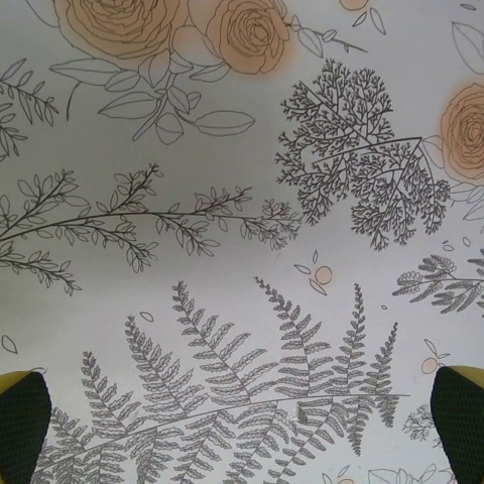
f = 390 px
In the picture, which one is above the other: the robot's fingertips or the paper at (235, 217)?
The paper at (235, 217).
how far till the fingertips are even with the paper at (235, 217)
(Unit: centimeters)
5.8 centimeters.
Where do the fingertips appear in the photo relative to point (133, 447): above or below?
Above.
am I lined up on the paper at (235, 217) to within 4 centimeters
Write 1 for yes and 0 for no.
1
